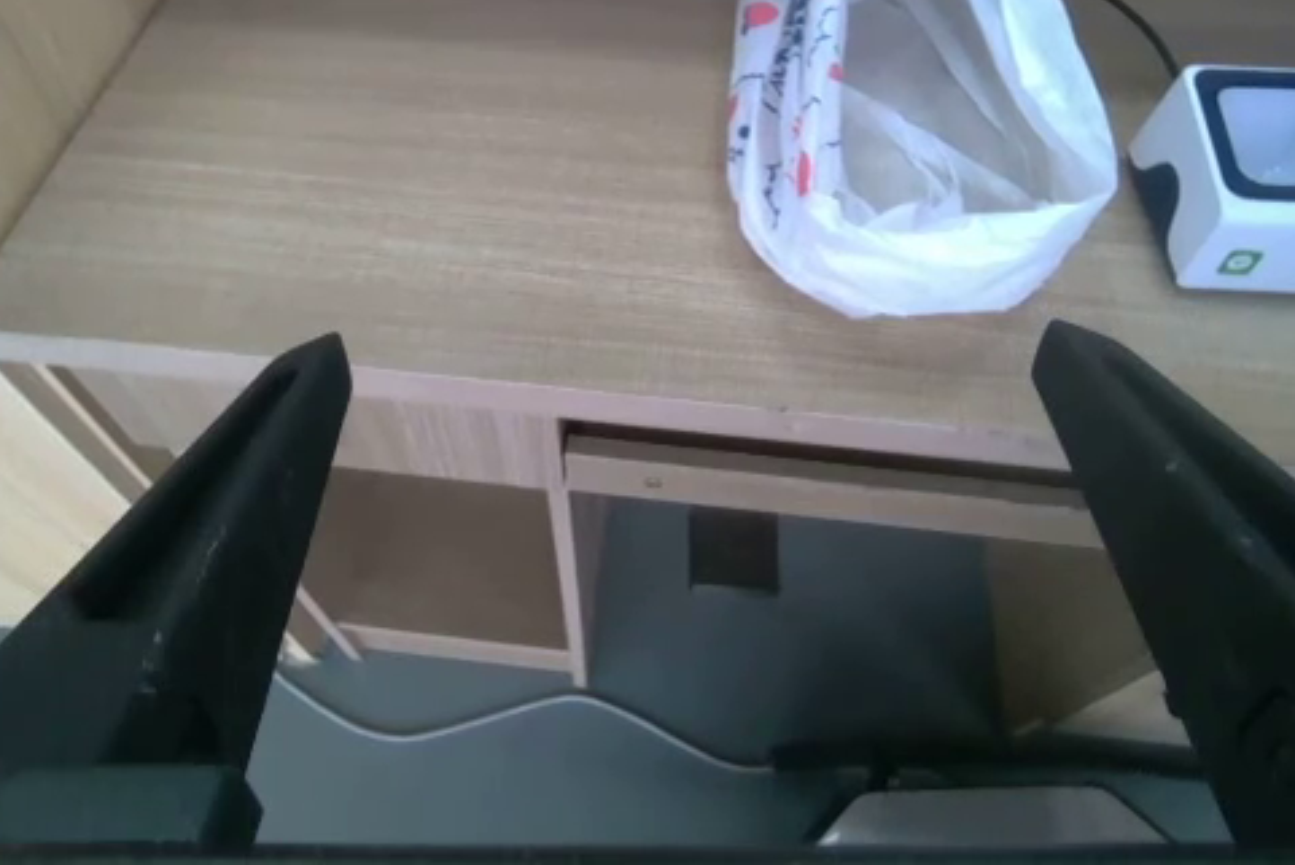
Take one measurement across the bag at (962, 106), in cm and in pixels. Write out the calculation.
Actual span ~ 18.7 cm
Endpoints: (730, 106), (1102, 106)
Apparent span = 1102 - 730 = 372 px
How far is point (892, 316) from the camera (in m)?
0.472
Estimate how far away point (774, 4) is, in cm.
53.4
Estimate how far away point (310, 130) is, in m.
0.542
